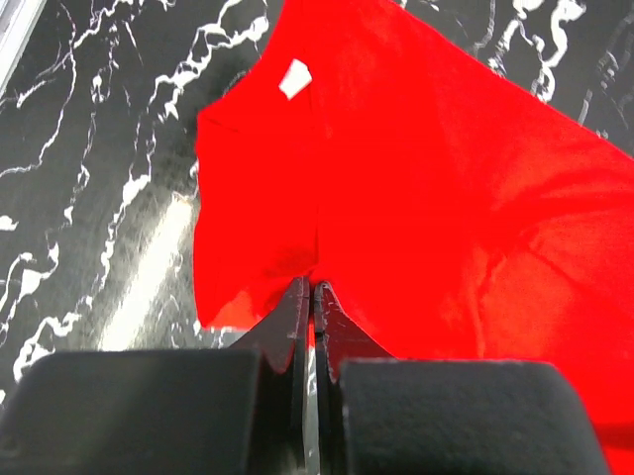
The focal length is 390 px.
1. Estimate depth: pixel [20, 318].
Roughly 304 millimetres
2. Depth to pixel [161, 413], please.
Roughly 30 millimetres
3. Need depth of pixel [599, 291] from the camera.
Roughly 383 millimetres
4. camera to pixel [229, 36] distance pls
Roughly 305 millimetres
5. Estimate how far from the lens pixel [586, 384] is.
Roughly 32 millimetres
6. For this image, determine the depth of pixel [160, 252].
Roughly 316 millimetres
